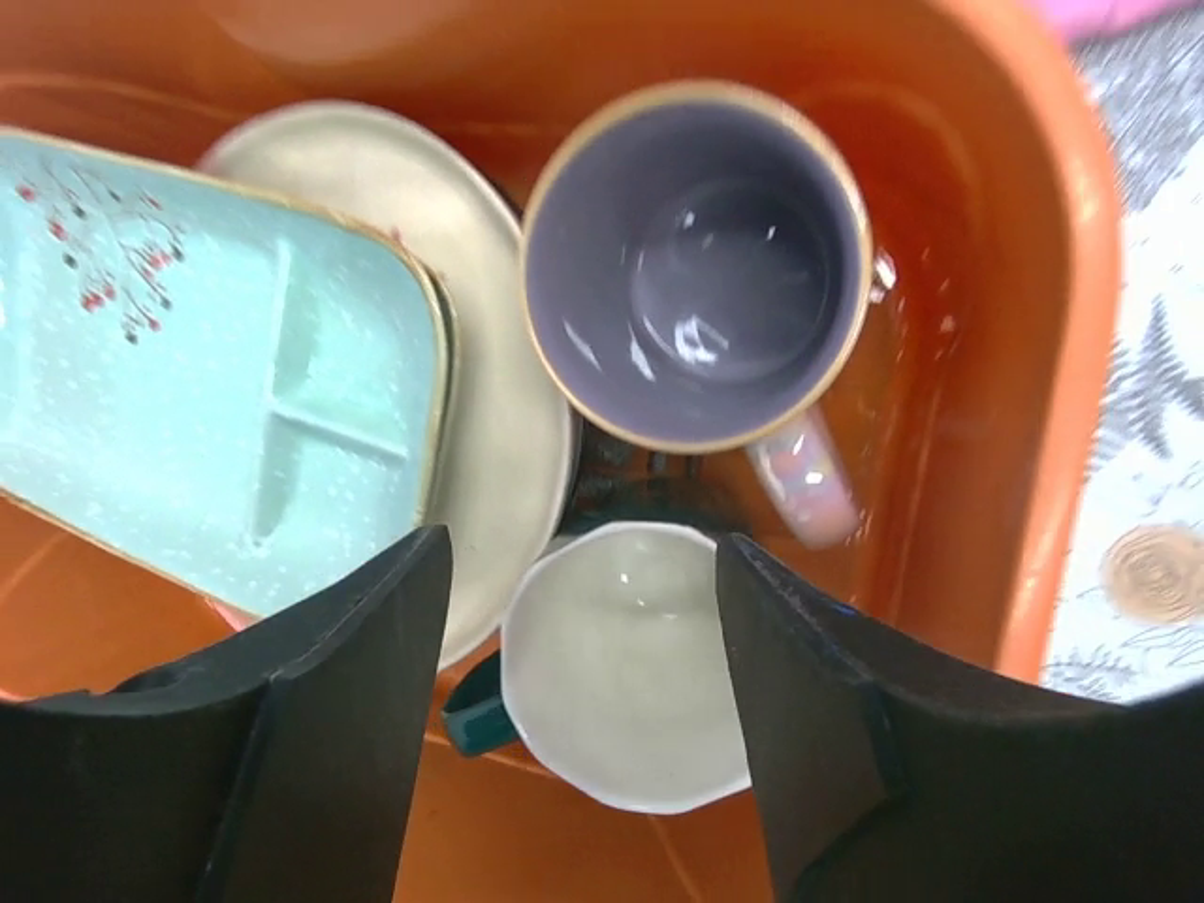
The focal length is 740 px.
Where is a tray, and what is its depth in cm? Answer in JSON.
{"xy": [222, 358], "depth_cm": 25.2}
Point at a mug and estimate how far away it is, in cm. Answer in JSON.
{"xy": [608, 678], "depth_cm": 21.0}
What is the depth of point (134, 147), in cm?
29.7
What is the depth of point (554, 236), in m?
0.196
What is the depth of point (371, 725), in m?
0.099
